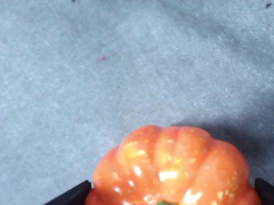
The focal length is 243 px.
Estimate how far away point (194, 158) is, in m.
0.097
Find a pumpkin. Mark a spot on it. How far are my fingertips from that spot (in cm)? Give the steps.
Where the fingertips would meet: at (174, 187), depth ~ 12.3 cm
Pumpkin: at (171, 195), depth ~ 9.5 cm
Ahead = object depth - fingertip depth = 9.5 - 12.3 = -2.8 cm
Right of the fingertips ~ -0.1 cm
Down from the fingertips ~ -0.4 cm
Total distance = sqrt(ahead**2 + right**2 + down**2) = sqrt((-2.8)**2 + (-0.1)**2 + (-0.4)**2) = 2.8 cm
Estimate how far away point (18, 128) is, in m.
0.160
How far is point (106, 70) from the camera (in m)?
0.156
